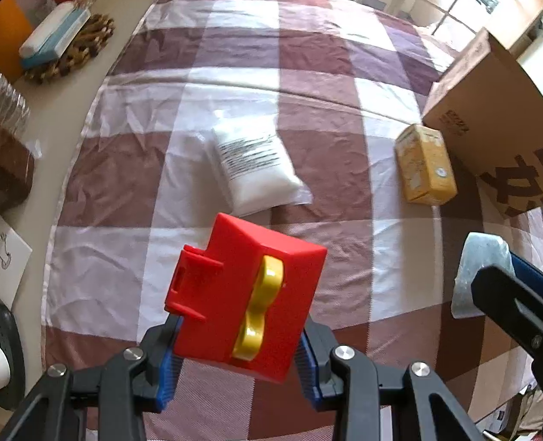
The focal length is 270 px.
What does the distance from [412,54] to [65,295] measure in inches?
25.33

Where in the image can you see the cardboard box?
(504, 119)

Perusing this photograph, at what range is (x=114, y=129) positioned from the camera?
24.0cm

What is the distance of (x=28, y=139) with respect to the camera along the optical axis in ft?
0.71

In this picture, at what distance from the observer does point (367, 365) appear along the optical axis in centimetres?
7.2

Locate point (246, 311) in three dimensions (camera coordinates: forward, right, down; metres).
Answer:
(0.068, -0.006, 0.024)

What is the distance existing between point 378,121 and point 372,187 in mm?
100

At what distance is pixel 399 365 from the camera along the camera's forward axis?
22.8cm

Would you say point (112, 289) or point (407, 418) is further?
point (112, 289)

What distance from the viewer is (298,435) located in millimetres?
192

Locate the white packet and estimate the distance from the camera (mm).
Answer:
[259,166], 217 mm

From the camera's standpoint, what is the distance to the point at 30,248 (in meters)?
0.19

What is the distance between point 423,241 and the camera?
0.27 m

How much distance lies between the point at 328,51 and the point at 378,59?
0.09m

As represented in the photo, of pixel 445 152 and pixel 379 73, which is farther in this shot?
pixel 379 73

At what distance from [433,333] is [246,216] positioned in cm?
25.0

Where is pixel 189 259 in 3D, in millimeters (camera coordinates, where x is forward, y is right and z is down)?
(83, -27, 13)

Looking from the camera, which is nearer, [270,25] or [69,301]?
[69,301]

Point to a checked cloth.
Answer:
(246, 89)

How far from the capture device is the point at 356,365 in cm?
7.2

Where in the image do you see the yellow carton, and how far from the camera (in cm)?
(425, 164), 24.5 cm
